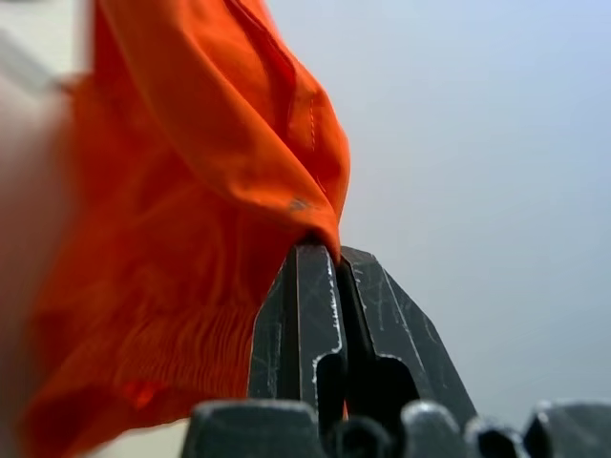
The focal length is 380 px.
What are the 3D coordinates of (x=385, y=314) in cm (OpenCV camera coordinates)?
(1.5, 1.5, 6.5)

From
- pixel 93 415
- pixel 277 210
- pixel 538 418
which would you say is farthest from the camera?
pixel 93 415

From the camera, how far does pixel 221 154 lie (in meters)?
0.10

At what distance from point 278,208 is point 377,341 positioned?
0.140ft

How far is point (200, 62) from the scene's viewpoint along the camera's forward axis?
110mm

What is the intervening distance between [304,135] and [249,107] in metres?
0.02

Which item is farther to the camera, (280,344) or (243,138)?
(243,138)

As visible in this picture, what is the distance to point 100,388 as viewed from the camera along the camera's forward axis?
0.16 m

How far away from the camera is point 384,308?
0.07m

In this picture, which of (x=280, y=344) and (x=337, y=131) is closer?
(x=280, y=344)

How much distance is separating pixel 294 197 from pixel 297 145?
0.02 meters

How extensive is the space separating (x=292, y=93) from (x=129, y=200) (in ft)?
0.37

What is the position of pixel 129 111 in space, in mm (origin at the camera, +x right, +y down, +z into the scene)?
(-92, -63, 202)

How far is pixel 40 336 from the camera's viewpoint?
0.20 metres

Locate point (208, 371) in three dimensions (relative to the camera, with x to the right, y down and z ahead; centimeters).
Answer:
(-2.7, 4.3, 11.2)

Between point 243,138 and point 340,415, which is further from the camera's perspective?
point 243,138

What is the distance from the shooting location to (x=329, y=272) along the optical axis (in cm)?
7.3

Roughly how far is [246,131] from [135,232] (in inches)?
4.01

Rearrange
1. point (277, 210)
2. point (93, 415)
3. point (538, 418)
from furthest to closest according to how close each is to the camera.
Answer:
point (93, 415) > point (277, 210) > point (538, 418)

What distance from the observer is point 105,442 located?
0.18m

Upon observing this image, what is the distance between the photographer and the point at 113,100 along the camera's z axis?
0.683 feet

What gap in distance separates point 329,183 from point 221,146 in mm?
33

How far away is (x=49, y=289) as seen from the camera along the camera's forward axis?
201 mm
